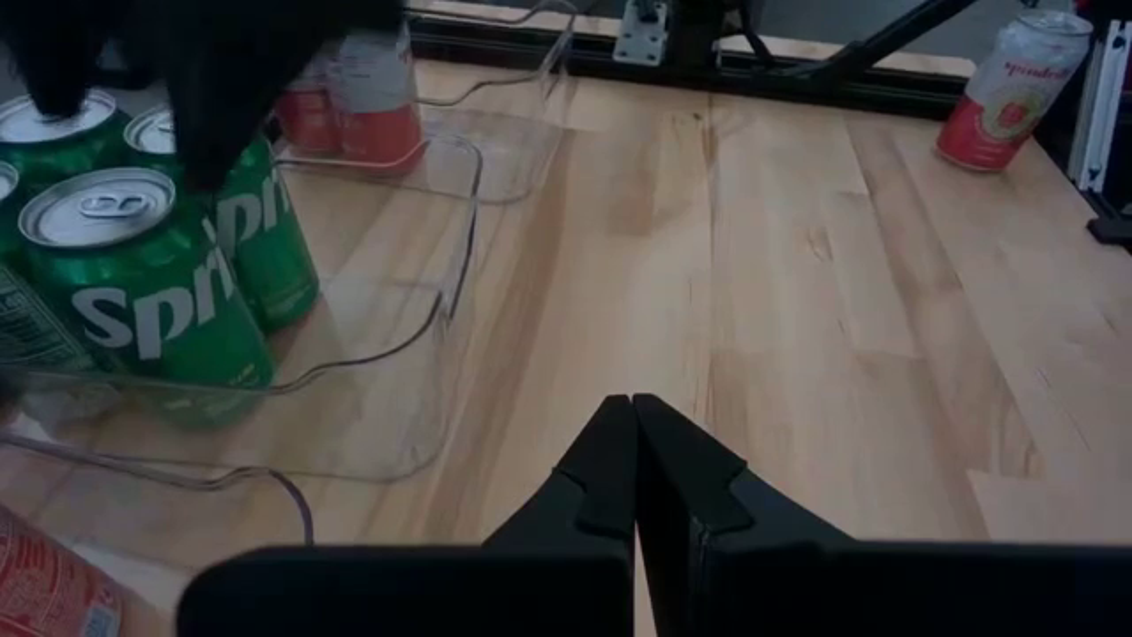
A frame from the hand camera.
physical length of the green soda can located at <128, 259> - 100 mm.
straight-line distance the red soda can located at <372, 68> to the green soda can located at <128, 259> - 239 mm.
